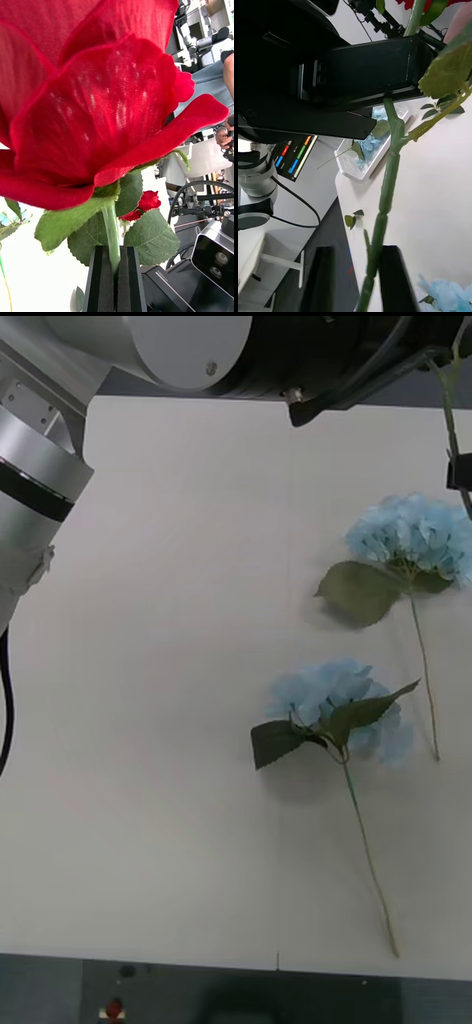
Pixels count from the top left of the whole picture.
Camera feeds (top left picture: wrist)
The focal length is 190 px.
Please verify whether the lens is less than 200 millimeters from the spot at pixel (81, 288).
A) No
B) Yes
A

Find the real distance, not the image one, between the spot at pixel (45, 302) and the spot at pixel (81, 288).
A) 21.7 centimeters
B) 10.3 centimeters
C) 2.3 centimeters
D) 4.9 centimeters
B

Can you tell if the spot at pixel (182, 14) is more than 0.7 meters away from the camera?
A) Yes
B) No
A

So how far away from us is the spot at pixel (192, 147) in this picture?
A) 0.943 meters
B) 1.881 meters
B

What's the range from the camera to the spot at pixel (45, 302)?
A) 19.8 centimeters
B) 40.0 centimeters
B

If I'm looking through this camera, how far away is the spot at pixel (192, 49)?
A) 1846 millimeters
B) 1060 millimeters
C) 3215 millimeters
A

